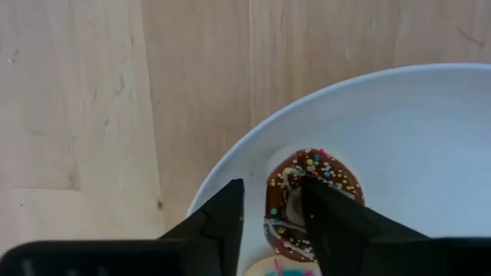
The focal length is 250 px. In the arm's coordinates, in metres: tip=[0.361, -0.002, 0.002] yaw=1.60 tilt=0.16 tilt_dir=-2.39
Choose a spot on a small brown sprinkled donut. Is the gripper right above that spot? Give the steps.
Small brown sprinkled donut: pixel (278, 201)
Spot straight below the gripper: (270, 183)
Gap right in the image ≈ 0.004 m
Gap up in the image ≈ -0.004 m
Image right, in the arm's axes = (cos(yaw), sin(yaw)) = (cos(1.60), sin(1.60)) = (-0.029, 1.000)
Image up, in the arm's axes = (-sin(yaw), cos(yaw)) = (-1.000, -0.029)
Move = gap right · image right + gap up · image up = 0.004 · (-0.029, 1.000) + (-0.004) · (-1.000, -0.029) = (0.004, 0.004) m
Goal = tip + move = (0.361, -0.002) + (0.004, 0.004) = (0.365, 0.002) m
Distance to move = √(0.004² + 0.004²) = 0.006 m
Lined up (within 0.02 m)? 0.006 < 0.02, so yes
